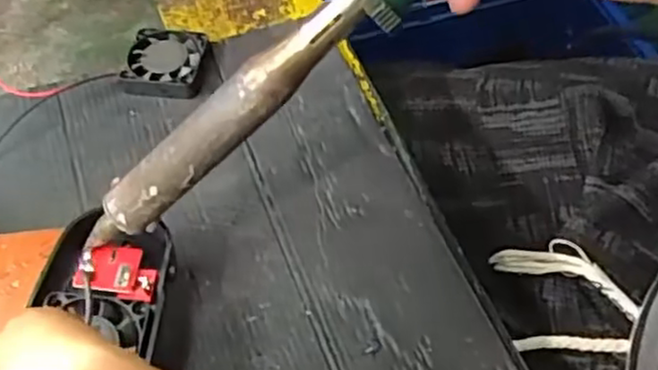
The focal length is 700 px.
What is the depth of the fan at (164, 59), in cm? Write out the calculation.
Edges: (119, 74), (203, 74)
Physical span ≈ 4.4 cm
Span in the image = 203 − 119 = 84 px
Depth = focal length × physical span ÷ span in the image = 700 × 4.4 ÷ 84 = 36.7 cm
